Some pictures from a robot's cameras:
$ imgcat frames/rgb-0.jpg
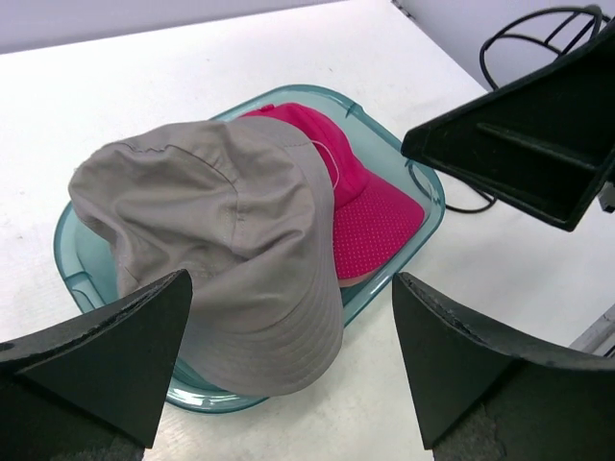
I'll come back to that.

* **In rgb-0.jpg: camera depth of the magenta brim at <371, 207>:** 15 in.
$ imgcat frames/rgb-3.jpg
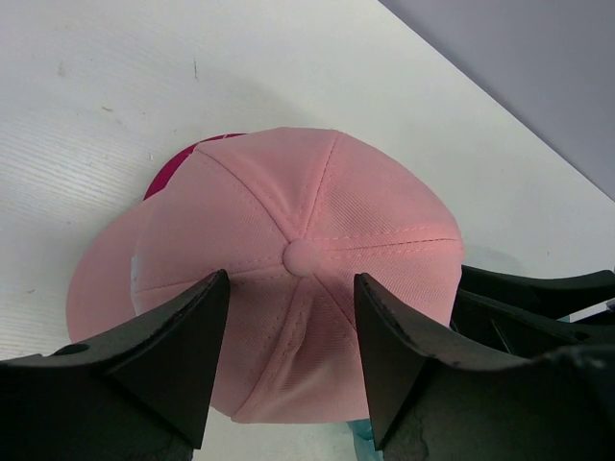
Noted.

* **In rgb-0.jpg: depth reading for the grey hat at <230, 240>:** 10 in.
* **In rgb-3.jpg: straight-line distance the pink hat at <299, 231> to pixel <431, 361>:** 4 in.
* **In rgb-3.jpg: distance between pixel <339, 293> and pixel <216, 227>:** 2 in.
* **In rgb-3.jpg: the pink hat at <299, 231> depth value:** 6 in.
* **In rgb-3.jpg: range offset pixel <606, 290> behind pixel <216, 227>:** 4 in.
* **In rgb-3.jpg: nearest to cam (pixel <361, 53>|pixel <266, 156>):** Pixel <266, 156>.
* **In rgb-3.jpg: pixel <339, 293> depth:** 6 in.
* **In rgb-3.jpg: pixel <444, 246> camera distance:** 6 in.
